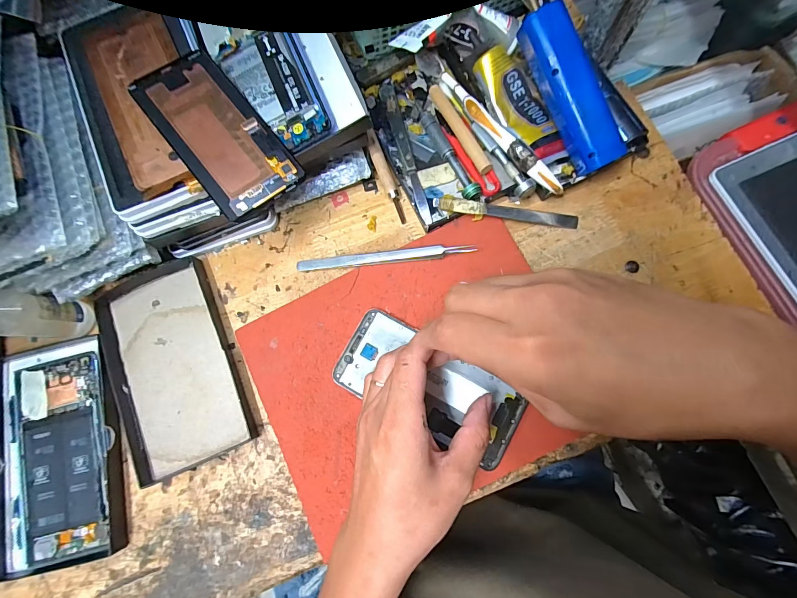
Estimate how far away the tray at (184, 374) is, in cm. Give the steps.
Edges: (136, 273), (197, 466)
Actual size across the view ≈ 17.4 cm
Size in the image = √((197 - 136)² + (466 - 273)²) = 202 px
Focal length ≈ 360 px
Distance from the camera = focal length · actual size / size in the image = 360 · 17.4 / 202 = 31.0 cm
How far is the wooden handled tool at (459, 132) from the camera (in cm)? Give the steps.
Edges: (431, 86), (488, 172)
Actual size across the view ≈ 9.3 cm
Size in the image = √((488 - 431)² + (172 - 86)²) = 103 px
Distance from the camera = focal length · actual size / size in the image = 360 · 9.3 / 103 = 32.5 cm
